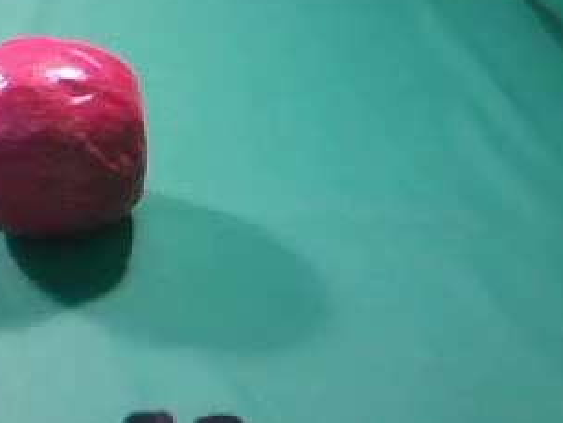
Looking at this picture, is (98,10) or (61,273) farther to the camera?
(98,10)

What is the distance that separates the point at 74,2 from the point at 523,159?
0.280 meters

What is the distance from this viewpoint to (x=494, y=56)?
1.795ft

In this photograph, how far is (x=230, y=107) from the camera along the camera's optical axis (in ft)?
1.539

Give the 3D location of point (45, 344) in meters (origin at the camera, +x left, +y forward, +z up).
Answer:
(0.085, 0.319, -0.048)

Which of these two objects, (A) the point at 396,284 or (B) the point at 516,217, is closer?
(A) the point at 396,284

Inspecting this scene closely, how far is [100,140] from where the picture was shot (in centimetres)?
32.6

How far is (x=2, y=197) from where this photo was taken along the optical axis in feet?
1.073

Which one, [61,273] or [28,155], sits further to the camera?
[61,273]

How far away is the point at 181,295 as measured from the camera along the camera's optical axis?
34.9cm

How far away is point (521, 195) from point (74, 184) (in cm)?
21.2

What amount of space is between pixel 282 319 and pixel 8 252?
11.3 centimetres

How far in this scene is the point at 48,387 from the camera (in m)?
0.303

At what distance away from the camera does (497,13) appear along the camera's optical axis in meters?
0.597

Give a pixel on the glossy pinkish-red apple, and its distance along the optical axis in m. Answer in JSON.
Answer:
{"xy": [56, 133], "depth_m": 0.318}

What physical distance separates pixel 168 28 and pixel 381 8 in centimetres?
14.1

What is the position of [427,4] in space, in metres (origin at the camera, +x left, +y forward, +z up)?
(-0.092, 0.600, 0.132)

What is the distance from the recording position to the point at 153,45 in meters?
0.517
